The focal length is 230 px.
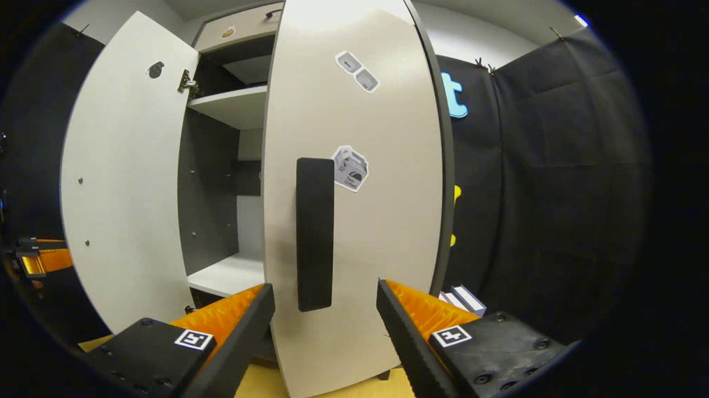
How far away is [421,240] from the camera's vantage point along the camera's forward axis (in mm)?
318

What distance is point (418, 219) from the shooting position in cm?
31.2

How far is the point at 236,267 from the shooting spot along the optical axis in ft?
1.526

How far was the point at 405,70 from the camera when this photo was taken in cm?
29.2

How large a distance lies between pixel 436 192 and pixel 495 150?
2.914 ft

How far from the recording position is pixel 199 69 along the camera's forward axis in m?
0.337

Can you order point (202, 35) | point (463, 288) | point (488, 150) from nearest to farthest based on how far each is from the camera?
point (202, 35), point (463, 288), point (488, 150)

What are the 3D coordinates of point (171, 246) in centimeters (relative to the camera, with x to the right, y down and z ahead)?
(-34.5, 11.4, 31.4)

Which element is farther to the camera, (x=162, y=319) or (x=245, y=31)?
(x=245, y=31)

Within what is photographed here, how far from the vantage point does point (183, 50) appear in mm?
262

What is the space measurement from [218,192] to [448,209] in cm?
51.1

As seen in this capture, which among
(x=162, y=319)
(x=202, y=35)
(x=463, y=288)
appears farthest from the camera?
(x=463, y=288)

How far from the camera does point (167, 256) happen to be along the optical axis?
0.301m

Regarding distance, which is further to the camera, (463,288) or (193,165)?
(463,288)

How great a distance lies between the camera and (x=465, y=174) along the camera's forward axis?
953 mm

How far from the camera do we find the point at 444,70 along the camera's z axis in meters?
0.931

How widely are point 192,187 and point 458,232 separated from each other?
1.047 m

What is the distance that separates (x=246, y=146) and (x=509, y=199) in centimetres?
114.8

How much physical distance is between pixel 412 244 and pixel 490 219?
0.890 meters

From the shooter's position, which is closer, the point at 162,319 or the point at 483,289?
the point at 162,319

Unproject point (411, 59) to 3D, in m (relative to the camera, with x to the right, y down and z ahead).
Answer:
(0.107, -0.260, 0.298)

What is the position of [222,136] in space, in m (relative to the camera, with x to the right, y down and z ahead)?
(-0.339, -0.183, 0.487)

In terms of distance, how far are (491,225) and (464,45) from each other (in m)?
1.245
